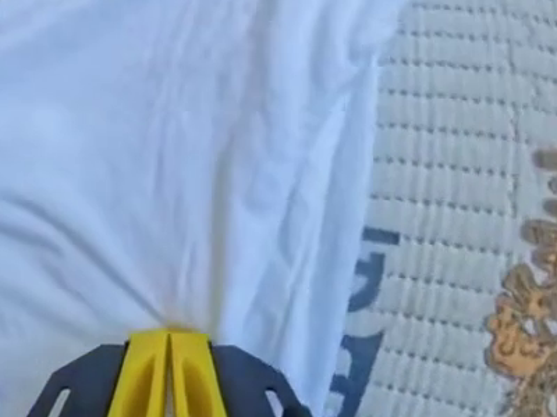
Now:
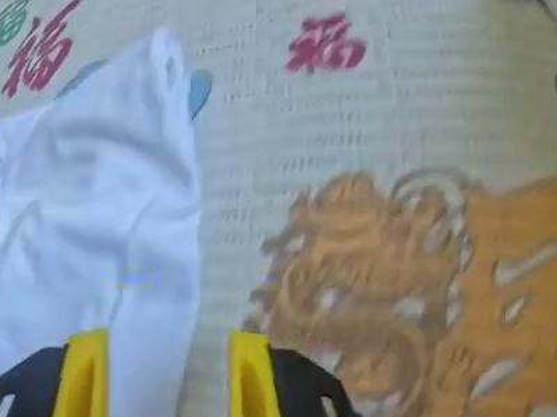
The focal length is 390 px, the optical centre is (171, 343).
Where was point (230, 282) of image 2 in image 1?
[486, 202]
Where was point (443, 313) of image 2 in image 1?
out of view
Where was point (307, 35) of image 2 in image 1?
out of view
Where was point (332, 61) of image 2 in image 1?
out of view
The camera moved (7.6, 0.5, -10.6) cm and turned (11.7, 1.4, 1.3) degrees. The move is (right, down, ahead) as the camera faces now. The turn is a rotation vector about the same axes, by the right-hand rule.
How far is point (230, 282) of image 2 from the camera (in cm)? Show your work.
Match in image 1: (486, 202)
Lens distortion: too large to triangulate
Depth by eye ≈ 22.6 cm
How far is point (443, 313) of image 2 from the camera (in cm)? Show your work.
Match in image 1: out of view, so can't triangulate
Depth by eye ≈ 16.4 cm
